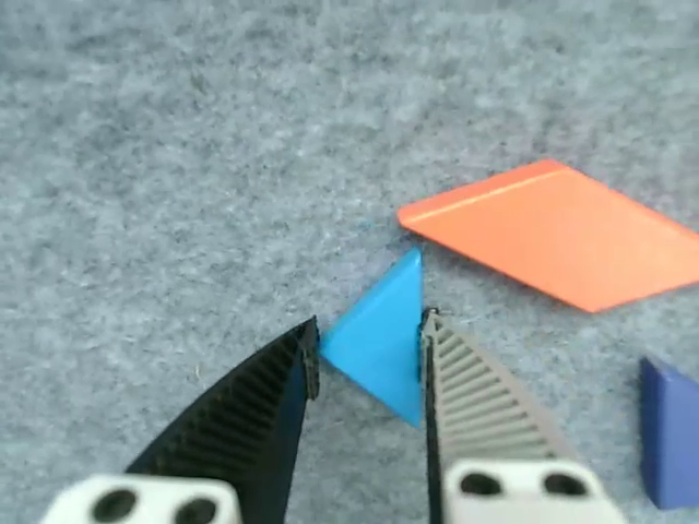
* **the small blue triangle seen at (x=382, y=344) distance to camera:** 117 millimetres
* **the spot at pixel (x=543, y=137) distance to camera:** 105 millimetres
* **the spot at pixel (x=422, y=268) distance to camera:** 117 millimetres
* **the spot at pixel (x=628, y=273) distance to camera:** 106 millimetres
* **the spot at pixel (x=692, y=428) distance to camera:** 122 millimetres
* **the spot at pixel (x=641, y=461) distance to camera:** 139 millimetres
